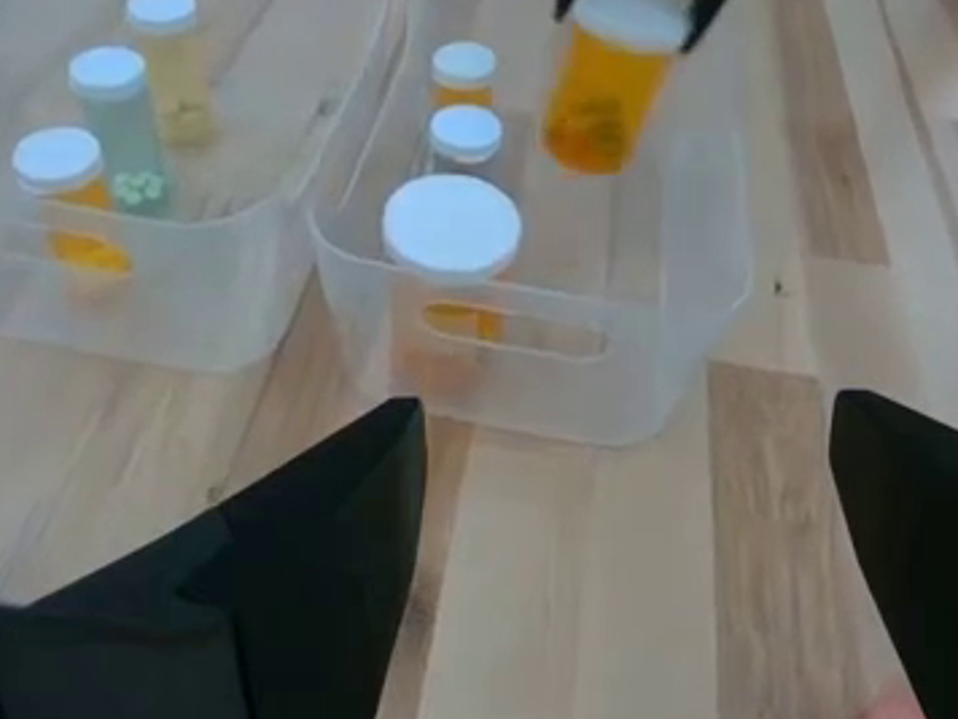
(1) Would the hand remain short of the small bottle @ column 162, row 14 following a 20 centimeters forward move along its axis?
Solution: yes
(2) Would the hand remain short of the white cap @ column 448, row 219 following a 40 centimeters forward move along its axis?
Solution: no
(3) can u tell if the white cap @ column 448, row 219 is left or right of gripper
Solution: Easy: left.
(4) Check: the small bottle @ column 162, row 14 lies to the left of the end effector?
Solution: yes
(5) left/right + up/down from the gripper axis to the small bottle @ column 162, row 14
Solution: It's 16.4 centimeters to the left and 3.7 centimeters up.
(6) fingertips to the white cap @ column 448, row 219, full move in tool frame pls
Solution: The fingertips will meet the white cap @ column 448, row 219 after a gripper-frame move of 4.2 centimeters to the left, 2.2 centimeters down and 17.5 centimeters forward.
